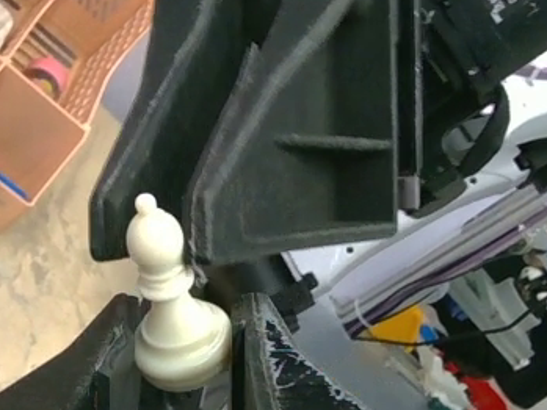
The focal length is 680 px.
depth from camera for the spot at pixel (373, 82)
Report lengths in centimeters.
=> 16.8 centimeters
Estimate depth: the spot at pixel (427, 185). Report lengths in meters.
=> 0.315 meters
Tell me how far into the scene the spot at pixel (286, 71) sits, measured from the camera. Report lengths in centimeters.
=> 14.1 centimeters
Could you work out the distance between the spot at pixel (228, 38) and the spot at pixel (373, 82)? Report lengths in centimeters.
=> 4.1 centimeters
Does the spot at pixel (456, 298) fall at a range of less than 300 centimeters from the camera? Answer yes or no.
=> Yes
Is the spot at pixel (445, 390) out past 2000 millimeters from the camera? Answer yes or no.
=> No
